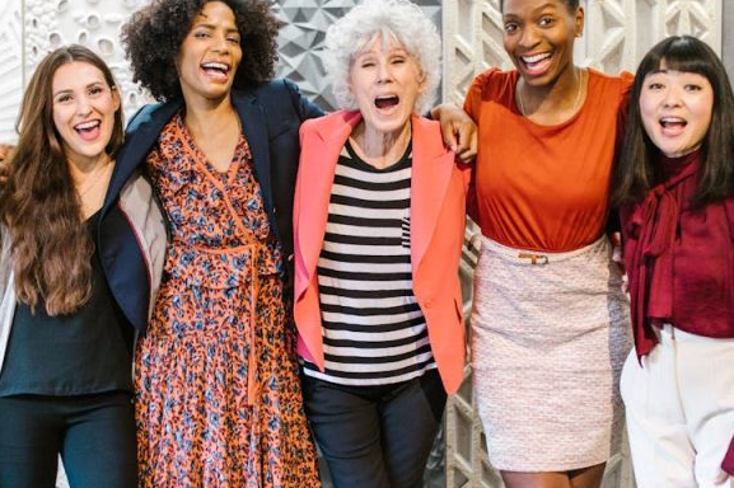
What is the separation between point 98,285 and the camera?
2.46 meters

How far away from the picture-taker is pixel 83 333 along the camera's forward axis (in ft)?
7.94

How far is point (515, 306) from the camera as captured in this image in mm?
2524

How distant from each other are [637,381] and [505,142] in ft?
2.29

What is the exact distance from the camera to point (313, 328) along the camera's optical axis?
8.04 feet

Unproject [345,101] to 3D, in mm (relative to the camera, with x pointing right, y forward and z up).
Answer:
(-59, 2571, 386)

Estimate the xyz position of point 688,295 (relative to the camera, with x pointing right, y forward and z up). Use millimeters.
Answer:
(739, 2218, -118)

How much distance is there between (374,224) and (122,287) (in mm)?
672

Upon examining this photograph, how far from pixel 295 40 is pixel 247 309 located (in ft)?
3.57

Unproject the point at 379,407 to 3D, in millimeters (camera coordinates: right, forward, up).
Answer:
(33, 2565, -439)

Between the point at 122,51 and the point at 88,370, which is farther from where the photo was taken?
the point at 122,51

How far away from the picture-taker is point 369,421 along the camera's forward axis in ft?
8.29

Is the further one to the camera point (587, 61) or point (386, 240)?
point (587, 61)

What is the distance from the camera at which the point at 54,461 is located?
8.02 feet

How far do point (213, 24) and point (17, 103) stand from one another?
1.05m

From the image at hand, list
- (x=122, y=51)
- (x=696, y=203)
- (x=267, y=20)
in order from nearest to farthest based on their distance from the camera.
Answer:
1. (x=696, y=203)
2. (x=267, y=20)
3. (x=122, y=51)

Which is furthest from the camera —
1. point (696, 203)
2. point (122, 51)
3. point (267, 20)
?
point (122, 51)

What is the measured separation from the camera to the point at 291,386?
260 cm

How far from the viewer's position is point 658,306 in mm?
2236

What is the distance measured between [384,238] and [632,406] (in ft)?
2.44

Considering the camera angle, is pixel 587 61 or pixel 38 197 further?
pixel 587 61

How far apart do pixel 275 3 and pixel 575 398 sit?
162 centimetres

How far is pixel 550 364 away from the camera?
2.52 metres
